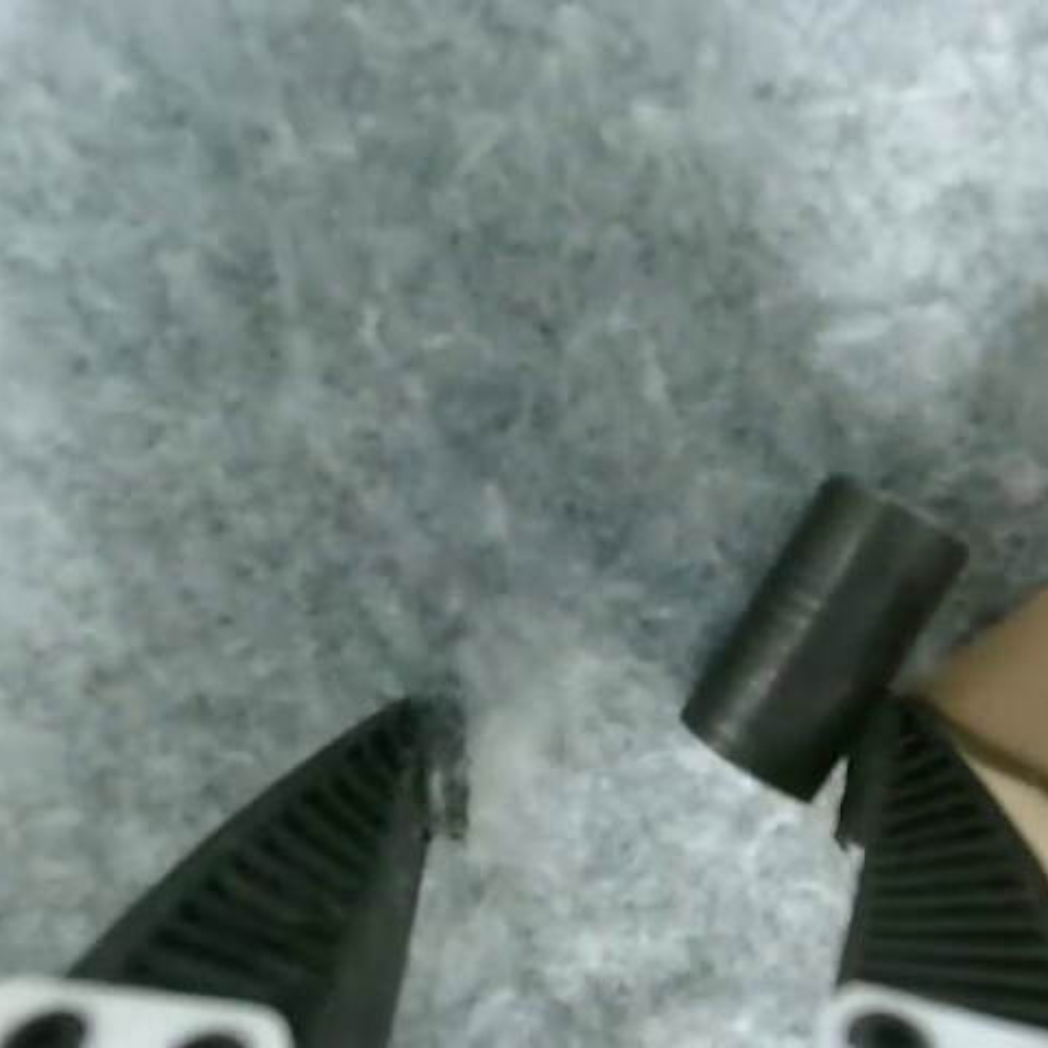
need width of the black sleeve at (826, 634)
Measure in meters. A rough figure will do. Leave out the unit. 0.02
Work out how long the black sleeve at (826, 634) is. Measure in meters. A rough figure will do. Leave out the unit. 0.03
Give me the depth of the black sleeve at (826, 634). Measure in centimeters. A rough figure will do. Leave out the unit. 11
